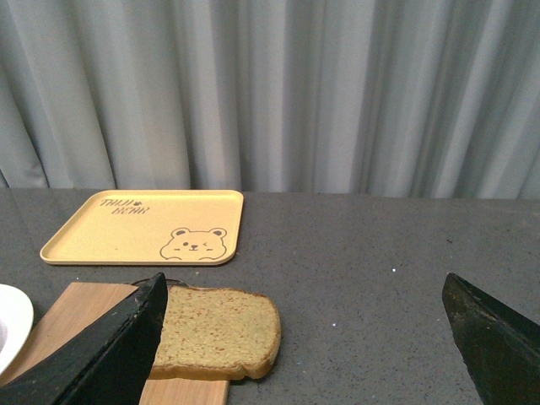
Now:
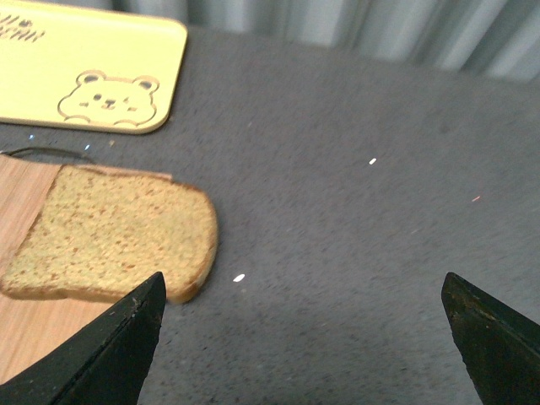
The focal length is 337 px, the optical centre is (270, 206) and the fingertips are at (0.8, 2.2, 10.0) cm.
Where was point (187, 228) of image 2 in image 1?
[259, 321]
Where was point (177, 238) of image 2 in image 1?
[252, 329]
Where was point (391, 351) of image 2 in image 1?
out of view
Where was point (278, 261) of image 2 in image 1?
[329, 348]
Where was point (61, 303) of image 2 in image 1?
[172, 380]
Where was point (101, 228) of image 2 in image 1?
[199, 325]
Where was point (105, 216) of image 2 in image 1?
[201, 317]
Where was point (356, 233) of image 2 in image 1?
[389, 323]
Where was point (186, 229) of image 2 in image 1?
[258, 323]
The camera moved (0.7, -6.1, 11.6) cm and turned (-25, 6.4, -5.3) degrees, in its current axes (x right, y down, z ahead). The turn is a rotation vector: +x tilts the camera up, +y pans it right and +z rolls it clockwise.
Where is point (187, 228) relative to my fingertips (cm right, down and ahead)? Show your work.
In image 1: (259, 321)
Lens distortion: small
Without the rotation = (259, 321) rotated by (25, -6.4, 5.3) degrees = (218, 167)
Parallax in y = 167 - 228 = -61 px
Pixels from centre = 167 - 206 = -39 px
Depth = (focal length * move down - pixels from centre * move ahead) / parallax = (337 * (-6.1) - (-39) * 11.6) / (-61) = (-2055.7 - (-452.4)) / (-61) = -1603.3 / (-61) = 26.3 cm
Right of the camera = (x - centre x) * depth / focal length = (187 - 270) * 26.3 / 337 = -6.5 cm
Down from the camera = (y - centre y) * depth / focal length = (228 - 206) * 26.3 / 337 = 1.7 cm
Offset = (right, down, depth) - fingertips = (-6.5, 1.7, 26.3) - (0.8, 2.2, 10.0) = (-7.3, -0.5, 16.3) cm
Between the fingers? no
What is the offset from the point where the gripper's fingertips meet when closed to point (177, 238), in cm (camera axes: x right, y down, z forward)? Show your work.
In image 1: (252, 329)
Lens distortion: small
Without the rotation = (252, 329) rotated by (25, -6.4, 5.3) degrees = (211, 174)
Parallax in y = 174 - 238 = -64 px
Pixels from centre = 174 - 206 = -32 px
Depth = (focal length * move down - pixels from centre * move ahead) / parallax = (337 * (-6.1) - (-32) * 11.6) / (-64) = (-2055.7 - (-371.2)) / (-64) = -1684.5 / (-64) = 26.3 cm
Right of the camera = (x - centre x) * depth / focal length = (177 - 270) * 26.3 / 337 = -7.3 cm
Down from the camera = (y - centre y) * depth / focal length = (238 - 206) * 26.3 / 337 = 2.5 cm
Offset = (right, down, depth) - fingertips = (-7.3, 2.5, 26.3) - (0.8, 2.2, 10.0) = (-8.1, 0.3, 16.3) cm
Between the fingers? no
